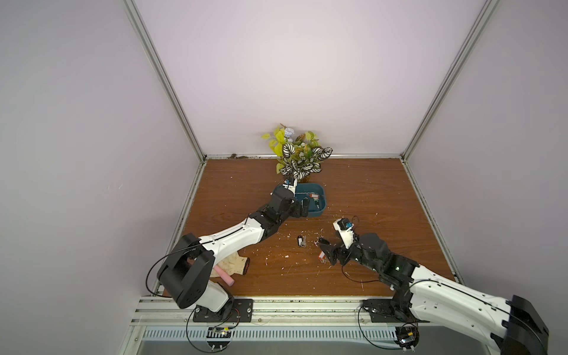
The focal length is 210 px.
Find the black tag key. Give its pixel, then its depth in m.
(301, 241), 0.914 m
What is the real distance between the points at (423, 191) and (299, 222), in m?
0.696
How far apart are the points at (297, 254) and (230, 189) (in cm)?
48.8
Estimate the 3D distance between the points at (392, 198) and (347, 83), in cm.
59.9
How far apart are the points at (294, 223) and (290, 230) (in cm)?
3.9
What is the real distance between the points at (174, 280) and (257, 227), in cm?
22.4
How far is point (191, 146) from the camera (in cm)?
117.8
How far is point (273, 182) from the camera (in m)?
1.124
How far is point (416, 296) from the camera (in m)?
0.639
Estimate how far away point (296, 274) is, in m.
0.834
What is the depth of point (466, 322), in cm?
51.6
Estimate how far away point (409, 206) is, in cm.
105.0
